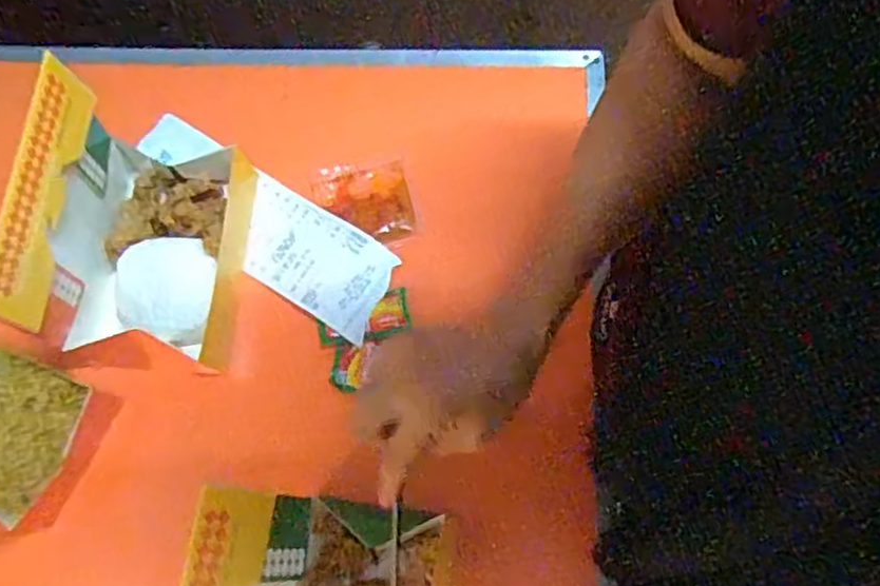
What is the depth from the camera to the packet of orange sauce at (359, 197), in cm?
59.3
